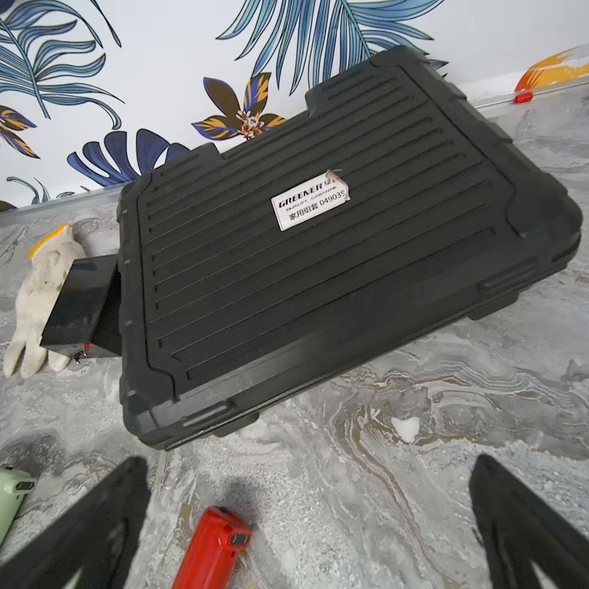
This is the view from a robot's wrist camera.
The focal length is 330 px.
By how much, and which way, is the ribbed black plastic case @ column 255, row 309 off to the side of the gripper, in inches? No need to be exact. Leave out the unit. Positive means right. -2
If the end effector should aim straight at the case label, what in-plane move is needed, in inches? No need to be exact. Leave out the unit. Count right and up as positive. +0, +1
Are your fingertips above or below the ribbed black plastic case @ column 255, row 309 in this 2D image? below
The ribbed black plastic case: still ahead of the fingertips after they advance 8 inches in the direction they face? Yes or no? no
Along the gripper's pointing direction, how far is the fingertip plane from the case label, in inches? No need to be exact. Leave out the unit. 9
